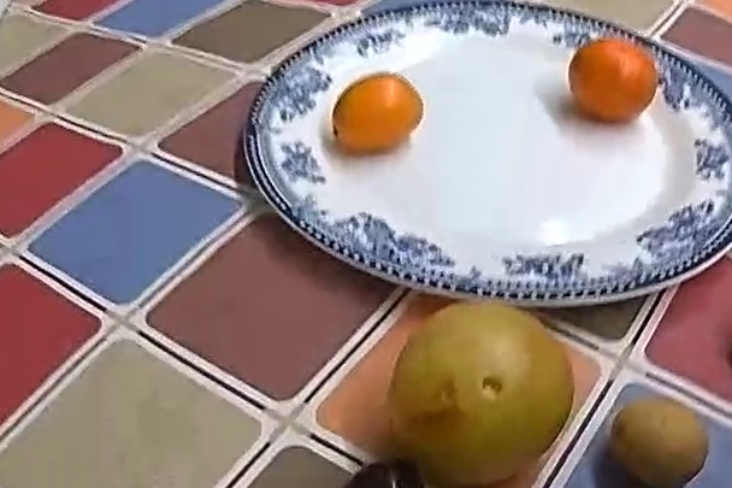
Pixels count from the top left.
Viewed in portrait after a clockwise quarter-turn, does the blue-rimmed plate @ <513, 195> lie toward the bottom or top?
Bottom
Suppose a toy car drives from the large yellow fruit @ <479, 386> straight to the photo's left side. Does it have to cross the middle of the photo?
Yes
